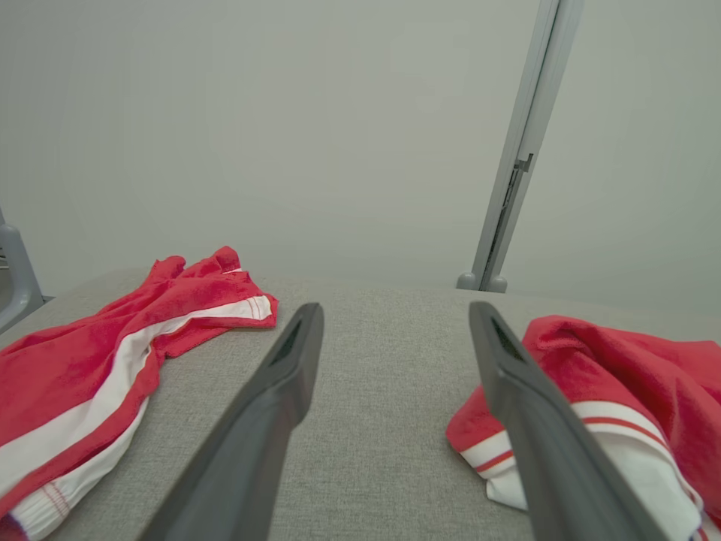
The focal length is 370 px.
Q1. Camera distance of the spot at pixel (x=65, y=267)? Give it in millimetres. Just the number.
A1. 826

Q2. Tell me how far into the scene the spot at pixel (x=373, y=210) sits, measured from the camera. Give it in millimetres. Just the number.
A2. 725

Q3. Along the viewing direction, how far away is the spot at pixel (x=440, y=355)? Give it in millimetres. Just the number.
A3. 312

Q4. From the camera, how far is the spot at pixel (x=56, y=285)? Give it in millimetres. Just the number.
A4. 849

